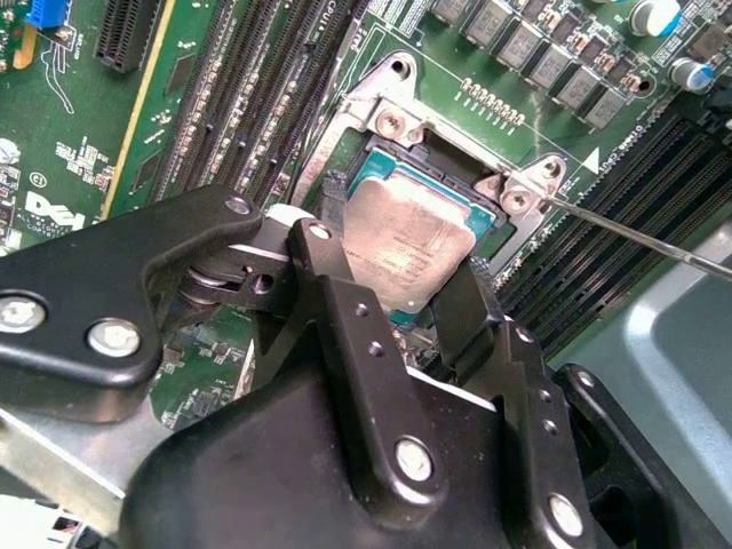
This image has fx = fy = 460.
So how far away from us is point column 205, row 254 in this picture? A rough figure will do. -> 9 cm
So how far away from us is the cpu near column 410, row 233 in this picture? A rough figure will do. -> 14 cm
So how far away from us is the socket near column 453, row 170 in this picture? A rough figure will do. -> 14 cm
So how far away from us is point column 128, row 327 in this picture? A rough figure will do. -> 6 cm
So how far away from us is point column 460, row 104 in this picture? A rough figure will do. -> 13 cm
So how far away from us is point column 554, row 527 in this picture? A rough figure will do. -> 6 cm
